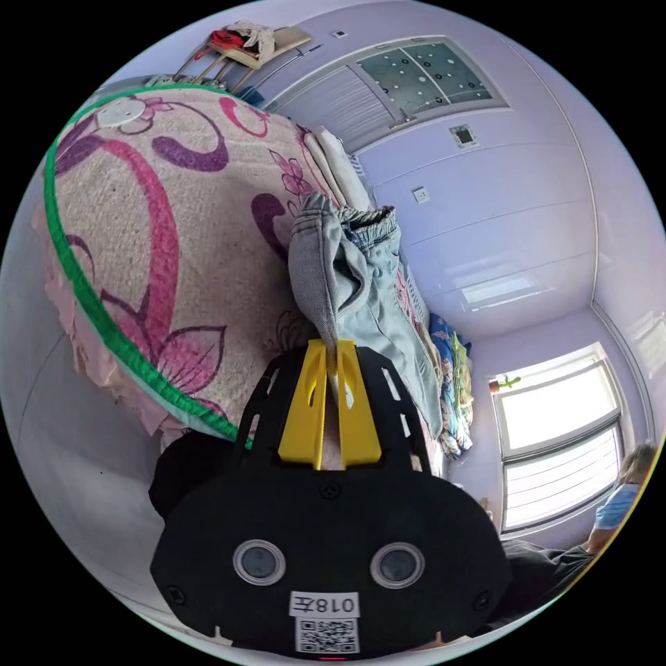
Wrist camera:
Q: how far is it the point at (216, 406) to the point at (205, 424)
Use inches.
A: 1.5
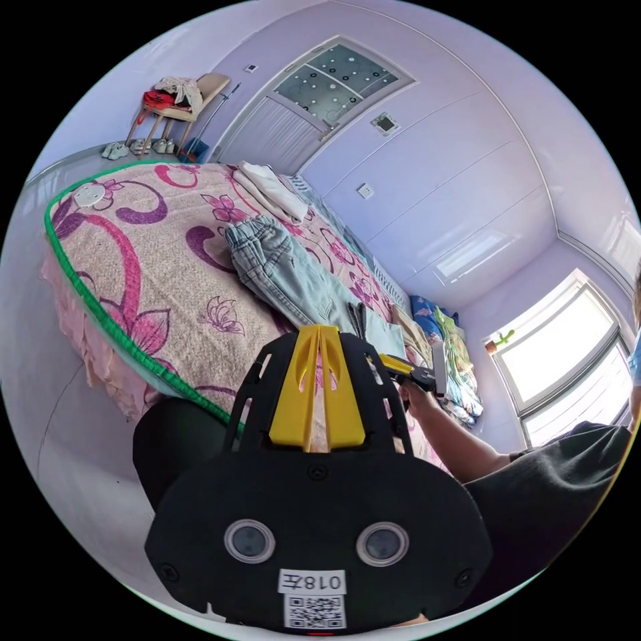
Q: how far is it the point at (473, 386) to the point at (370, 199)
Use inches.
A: 70.8
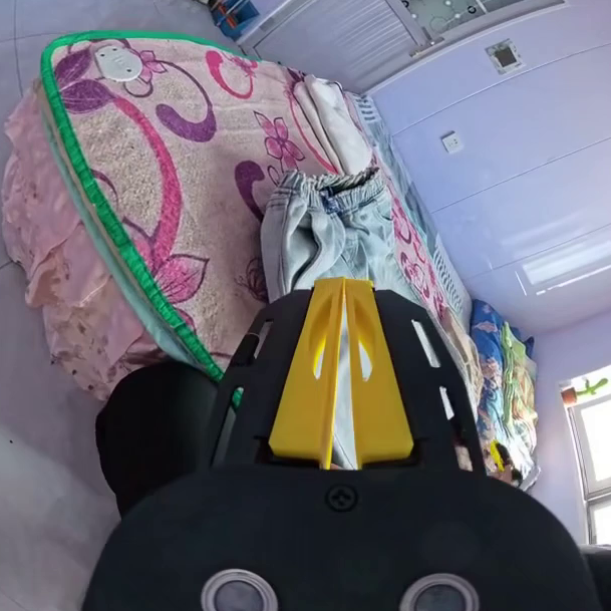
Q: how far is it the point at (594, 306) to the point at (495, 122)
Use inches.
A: 65.5
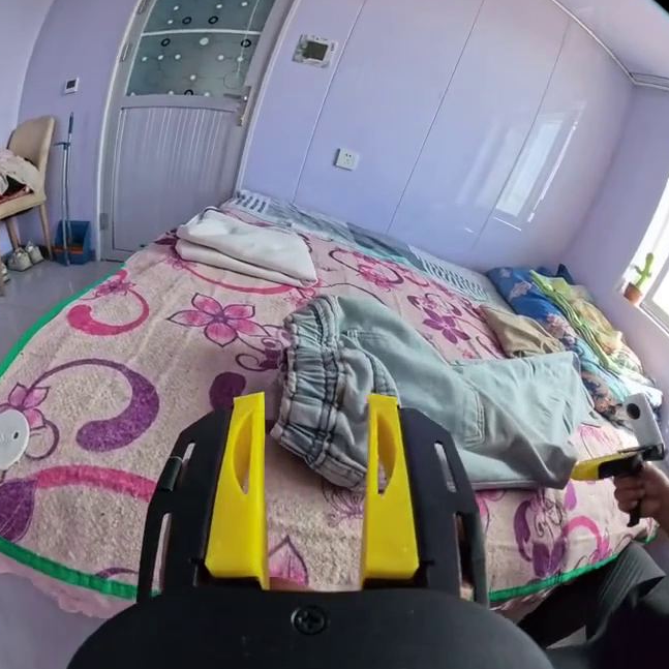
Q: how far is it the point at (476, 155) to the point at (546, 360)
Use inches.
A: 53.5
